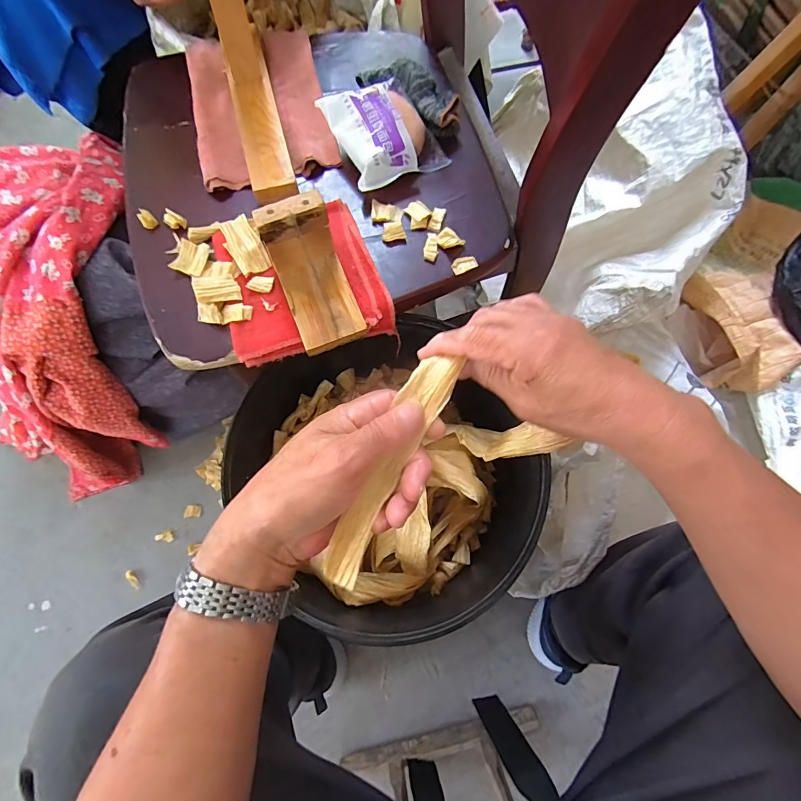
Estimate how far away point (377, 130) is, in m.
0.416
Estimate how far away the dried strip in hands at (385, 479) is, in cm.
26.1
